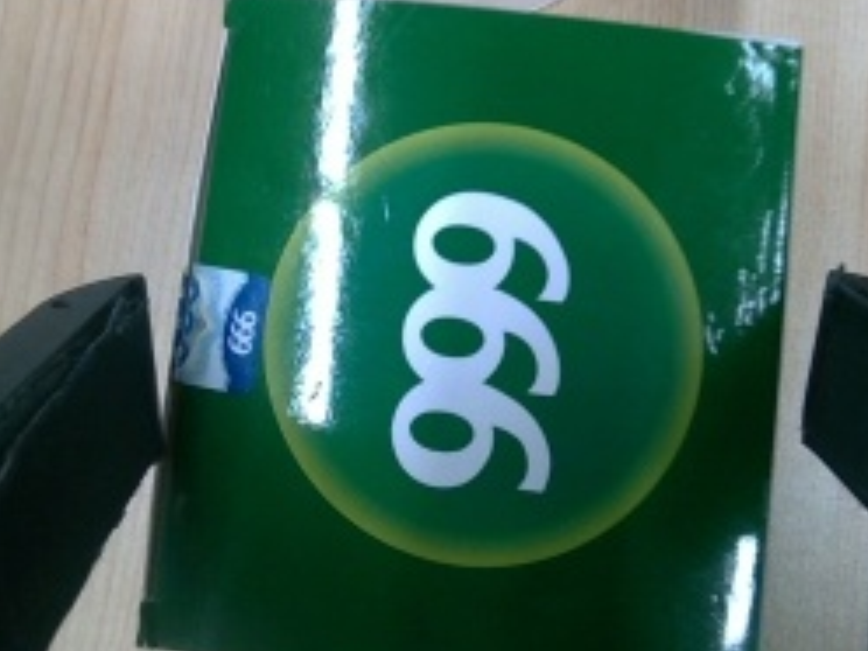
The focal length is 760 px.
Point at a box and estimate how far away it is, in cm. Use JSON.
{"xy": [460, 502], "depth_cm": 9.5}
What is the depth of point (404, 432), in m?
0.096
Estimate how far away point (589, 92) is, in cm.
9.9
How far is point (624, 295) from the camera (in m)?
0.096
